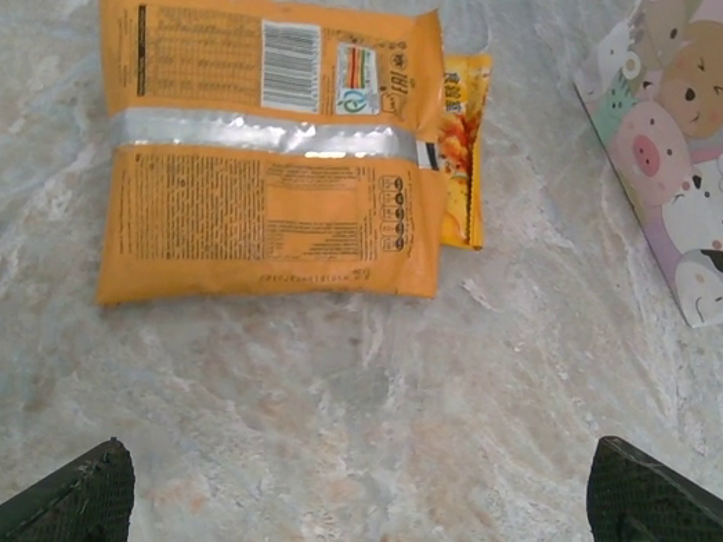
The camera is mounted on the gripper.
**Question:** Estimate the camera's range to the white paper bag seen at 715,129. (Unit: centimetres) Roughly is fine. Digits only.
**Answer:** 30

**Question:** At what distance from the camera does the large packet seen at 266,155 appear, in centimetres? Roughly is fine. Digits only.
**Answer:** 26

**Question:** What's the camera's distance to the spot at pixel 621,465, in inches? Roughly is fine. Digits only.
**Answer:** 3

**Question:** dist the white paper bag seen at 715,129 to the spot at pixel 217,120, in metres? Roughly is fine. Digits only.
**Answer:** 0.27

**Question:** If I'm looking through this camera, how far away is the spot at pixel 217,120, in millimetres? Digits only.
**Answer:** 251

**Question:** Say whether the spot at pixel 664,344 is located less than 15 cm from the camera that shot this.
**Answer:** no

